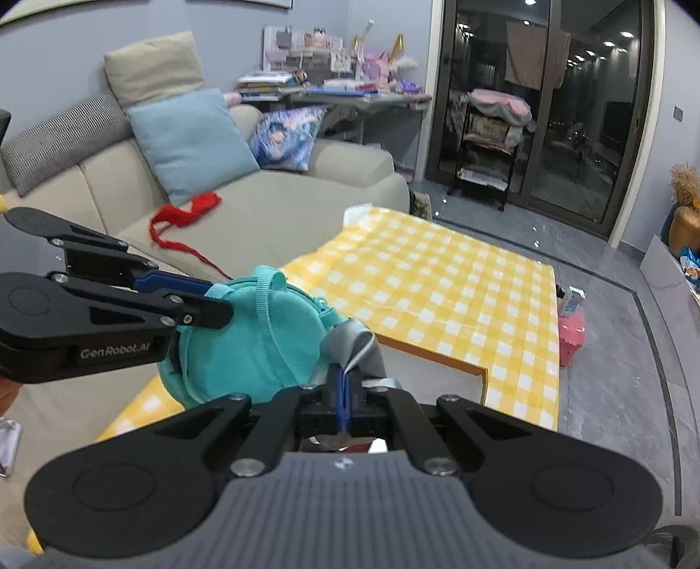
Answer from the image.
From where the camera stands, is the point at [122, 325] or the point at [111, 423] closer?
the point at [122, 325]
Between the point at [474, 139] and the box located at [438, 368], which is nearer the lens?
the box located at [438, 368]
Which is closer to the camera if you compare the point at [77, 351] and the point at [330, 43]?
the point at [77, 351]
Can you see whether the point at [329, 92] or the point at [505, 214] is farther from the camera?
the point at [505, 214]
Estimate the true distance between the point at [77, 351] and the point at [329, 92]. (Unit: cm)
155.0cm
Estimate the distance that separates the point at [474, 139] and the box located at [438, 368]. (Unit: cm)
214.2cm
